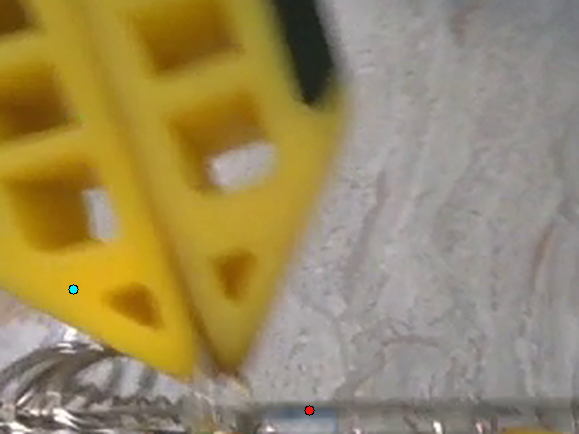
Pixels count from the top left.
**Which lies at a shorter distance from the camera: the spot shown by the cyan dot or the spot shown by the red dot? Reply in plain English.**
The spot shown by the cyan dot is nearer.

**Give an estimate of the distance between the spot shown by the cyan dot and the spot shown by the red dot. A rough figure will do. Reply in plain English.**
Close to 17 cm.

